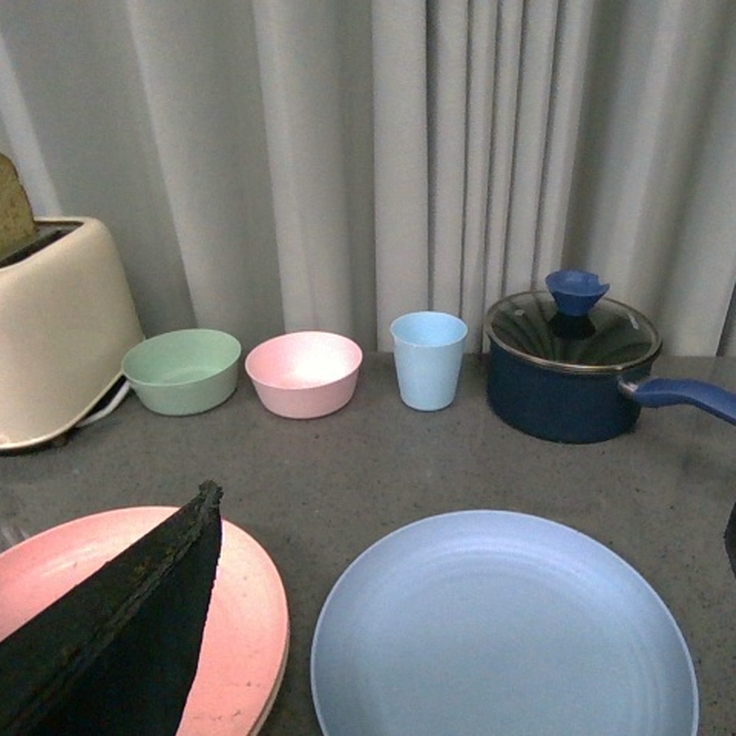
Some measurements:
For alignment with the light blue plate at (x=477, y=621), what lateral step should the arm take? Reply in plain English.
Measured left/right from the fingertips, the light blue plate at (x=477, y=621) sits 30 millimeters right.

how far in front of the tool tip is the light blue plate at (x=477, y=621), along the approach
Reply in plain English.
The forward distance from the fingertips along the approach axis to the light blue plate at (x=477, y=621) is 188 millimeters.

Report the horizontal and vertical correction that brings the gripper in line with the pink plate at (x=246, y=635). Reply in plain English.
To center the pink plate at (x=246, y=635) on the tool axis, the gripper moves 114 millimeters left and 255 millimeters down.

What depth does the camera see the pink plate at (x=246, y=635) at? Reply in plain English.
The pink plate at (x=246, y=635) sits 372 millimeters from the camera.

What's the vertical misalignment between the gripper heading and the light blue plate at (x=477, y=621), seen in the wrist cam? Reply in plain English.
The up/down move of the end effector in its own frame that lines it up with the light blue plate at (x=477, y=621) is 269 millimeters down.

